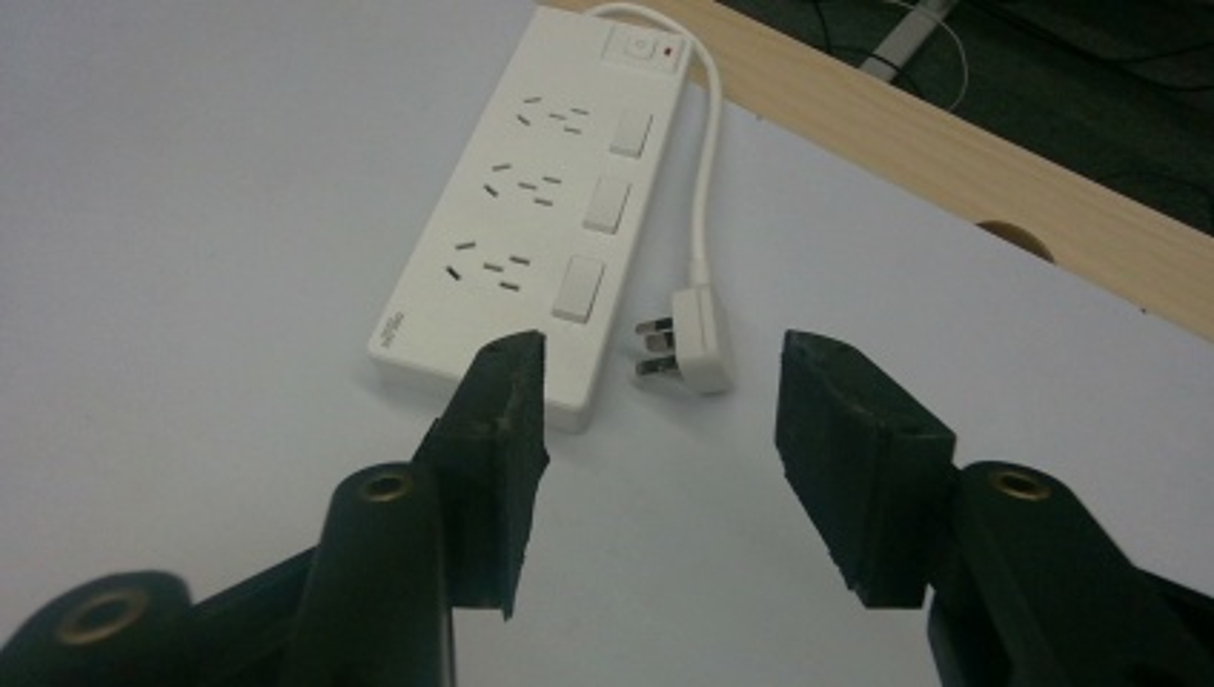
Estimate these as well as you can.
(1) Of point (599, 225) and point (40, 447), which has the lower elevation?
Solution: It's point (40, 447).
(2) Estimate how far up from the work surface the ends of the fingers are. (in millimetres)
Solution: I'd estimate 125 millimetres.
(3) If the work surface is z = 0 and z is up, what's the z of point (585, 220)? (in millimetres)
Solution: Its height is 23 millimetres.
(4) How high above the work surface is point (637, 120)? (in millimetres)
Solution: It's 23 millimetres up.
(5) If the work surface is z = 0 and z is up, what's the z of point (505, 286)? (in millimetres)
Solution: It's 23 millimetres up.
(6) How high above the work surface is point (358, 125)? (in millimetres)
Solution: Its height is 0 millimetres.
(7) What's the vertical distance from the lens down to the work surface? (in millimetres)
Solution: It's 228 millimetres up.
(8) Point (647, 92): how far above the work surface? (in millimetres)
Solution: It's 22 millimetres up.
